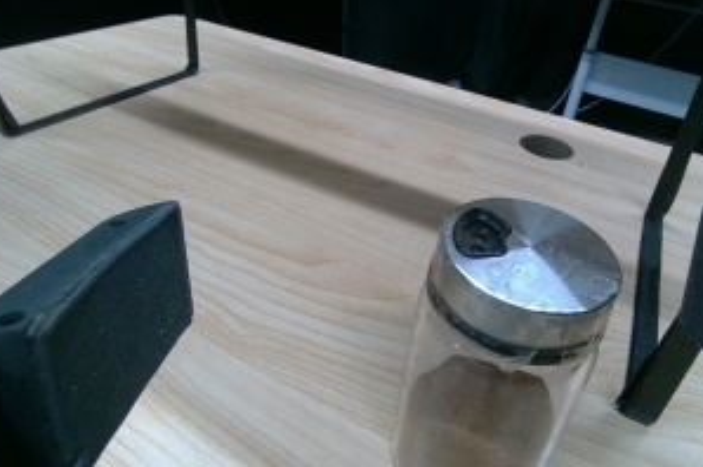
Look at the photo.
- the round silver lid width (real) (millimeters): 50
